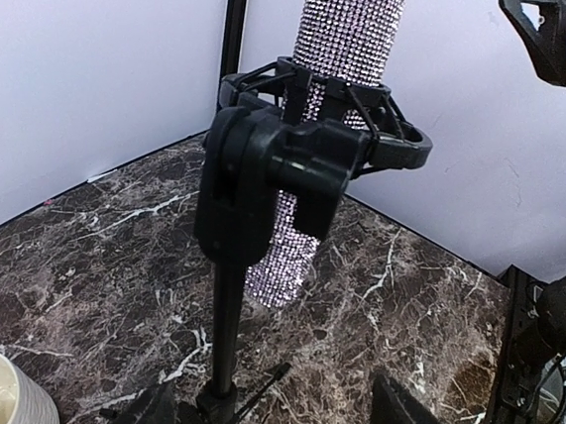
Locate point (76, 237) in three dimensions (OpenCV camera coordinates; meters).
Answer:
(-0.300, 0.036, 0.432)

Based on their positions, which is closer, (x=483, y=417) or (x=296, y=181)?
(x=296, y=181)

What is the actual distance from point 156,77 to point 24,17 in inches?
11.52

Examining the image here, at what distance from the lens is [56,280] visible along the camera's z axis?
36.6 centimetres

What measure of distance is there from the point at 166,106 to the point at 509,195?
0.685 metres

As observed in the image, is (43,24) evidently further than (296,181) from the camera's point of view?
Yes

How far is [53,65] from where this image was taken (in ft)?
1.328

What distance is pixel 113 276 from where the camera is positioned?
1.291 feet

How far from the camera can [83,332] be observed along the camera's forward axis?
1.059 ft

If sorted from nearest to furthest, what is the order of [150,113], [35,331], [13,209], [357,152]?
[357,152] < [35,331] < [13,209] < [150,113]

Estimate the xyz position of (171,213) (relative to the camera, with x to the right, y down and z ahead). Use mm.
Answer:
(-173, 2, 512)

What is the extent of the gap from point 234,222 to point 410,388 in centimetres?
36.6

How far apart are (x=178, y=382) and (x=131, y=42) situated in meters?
0.539

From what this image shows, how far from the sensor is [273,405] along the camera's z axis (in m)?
0.306

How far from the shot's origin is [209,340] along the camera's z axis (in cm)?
35.6

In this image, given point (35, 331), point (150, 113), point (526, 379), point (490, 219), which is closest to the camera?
point (35, 331)

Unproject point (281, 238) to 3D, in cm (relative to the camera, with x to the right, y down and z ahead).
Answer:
(-0.1, 1.3, 17.0)

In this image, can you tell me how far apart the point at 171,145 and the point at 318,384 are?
22.94 inches

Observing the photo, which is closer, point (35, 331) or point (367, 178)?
point (35, 331)

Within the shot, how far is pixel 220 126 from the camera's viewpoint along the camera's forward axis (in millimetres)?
73

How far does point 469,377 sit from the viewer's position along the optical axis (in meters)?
0.358

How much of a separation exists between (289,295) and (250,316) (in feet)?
0.705

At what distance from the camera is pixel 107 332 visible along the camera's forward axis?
33.2 centimetres
